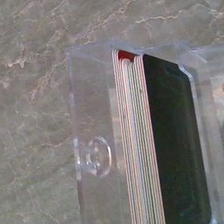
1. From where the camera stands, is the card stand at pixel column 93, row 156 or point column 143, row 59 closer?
point column 143, row 59
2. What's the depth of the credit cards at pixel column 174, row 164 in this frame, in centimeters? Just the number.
13.0
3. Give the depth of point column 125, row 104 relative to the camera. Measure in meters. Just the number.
0.124
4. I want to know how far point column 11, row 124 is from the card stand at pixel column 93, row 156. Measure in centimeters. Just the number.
8.5
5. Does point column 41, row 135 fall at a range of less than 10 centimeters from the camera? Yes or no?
No.
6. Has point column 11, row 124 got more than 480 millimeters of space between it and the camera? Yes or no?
No.
